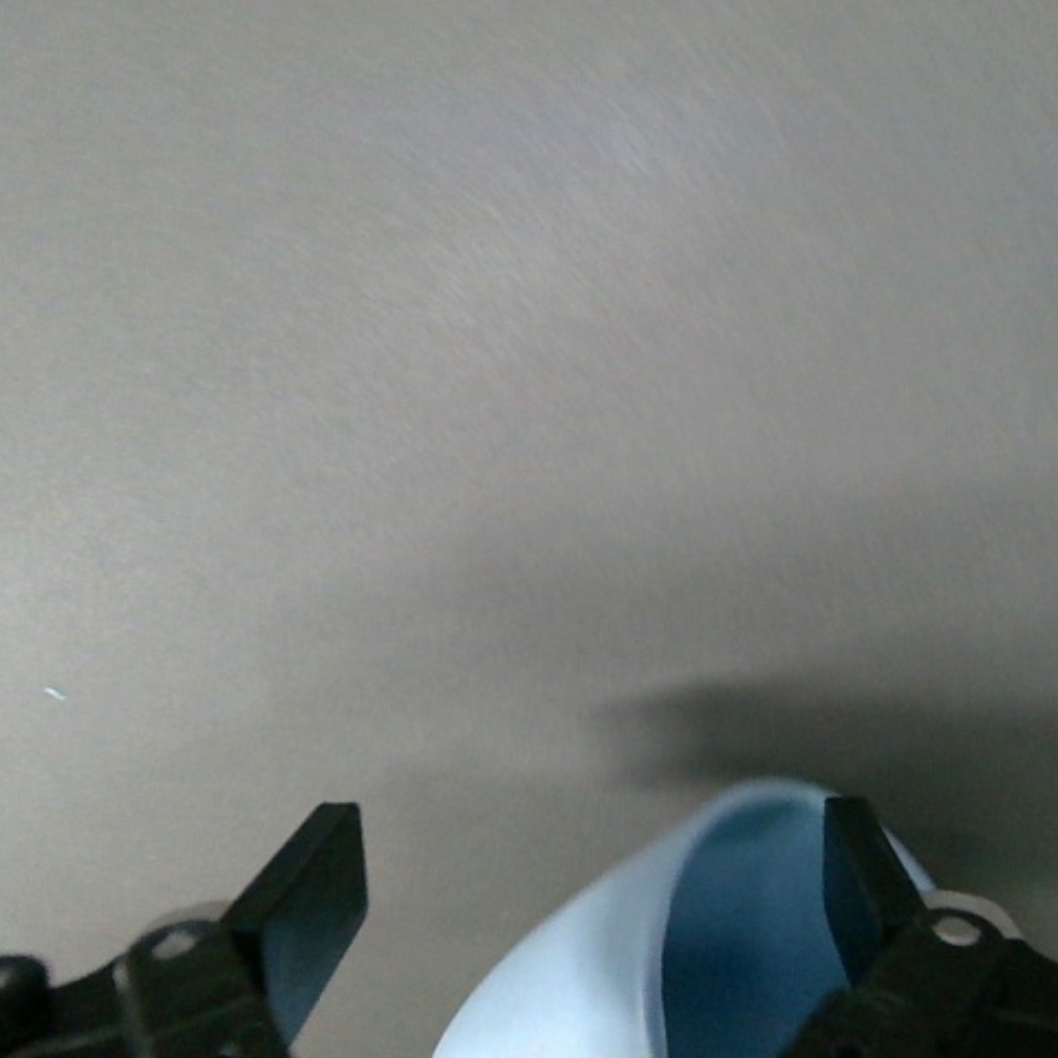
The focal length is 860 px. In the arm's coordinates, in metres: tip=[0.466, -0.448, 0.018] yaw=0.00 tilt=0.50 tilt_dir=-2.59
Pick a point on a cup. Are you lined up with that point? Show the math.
Cup: pixel (702, 935)
Where the gripper would land: (596, 861)
Gap right in the picture ≈ 0.016 m
Gap up in the picture ≈ -0.024 m
Picture right, in the arm's axes = (cos(yaw), sin(yaw)) = (cos(0.00), sin(0.00)) = (1.000, 0.000)
Picture up, in the arm's axes = (-sin(yaw), cos(yaw)) = (0.000, 1.000)
Move = gap right × picture right + gap up × picture up = 0.016 × (1.000, 0.000) + (-0.024) × (0.000, 1.000) = (0.016, -0.024) m
Goal = tip + move = (0.466, -0.448) + (0.016, -0.024) = (0.482, -0.472) m
Distance to move = √(0.016² + (-0.024)²) = 0.029 m
Lined up (within 0.02 m)? 0.029 ≥ 0.02, so no
